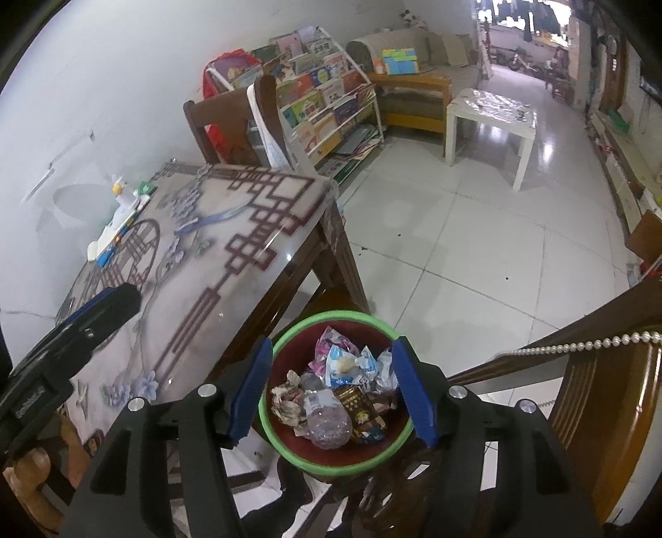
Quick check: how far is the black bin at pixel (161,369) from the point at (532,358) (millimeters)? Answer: black bin not found
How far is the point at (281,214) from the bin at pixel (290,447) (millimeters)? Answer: 376 millimeters
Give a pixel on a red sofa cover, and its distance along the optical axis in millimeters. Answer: not visible
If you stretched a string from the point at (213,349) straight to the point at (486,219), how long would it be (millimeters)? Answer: 1403 millimeters
